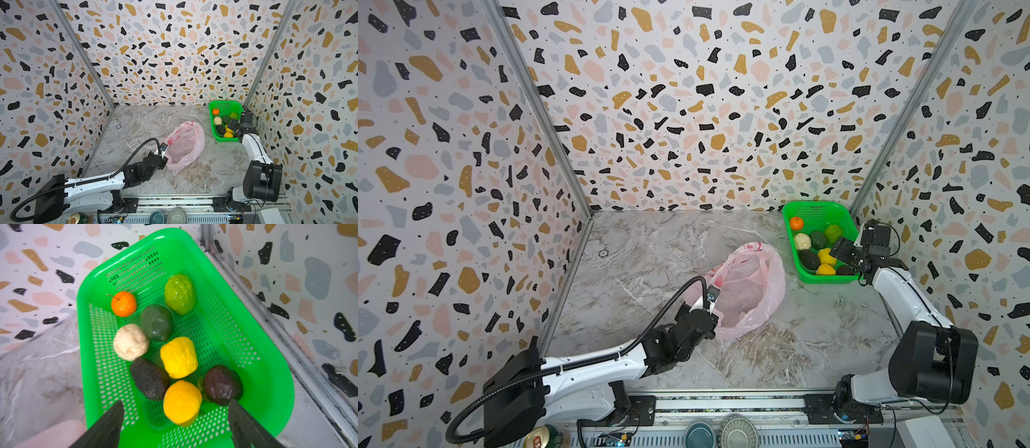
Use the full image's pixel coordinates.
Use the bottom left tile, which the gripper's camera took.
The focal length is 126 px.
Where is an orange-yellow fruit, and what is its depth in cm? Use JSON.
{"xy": [182, 410], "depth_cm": 18.3}
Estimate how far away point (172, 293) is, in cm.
24.7
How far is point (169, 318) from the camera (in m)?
0.25
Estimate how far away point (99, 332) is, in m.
0.26
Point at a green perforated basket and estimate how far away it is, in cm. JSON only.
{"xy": [261, 359], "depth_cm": 16.1}
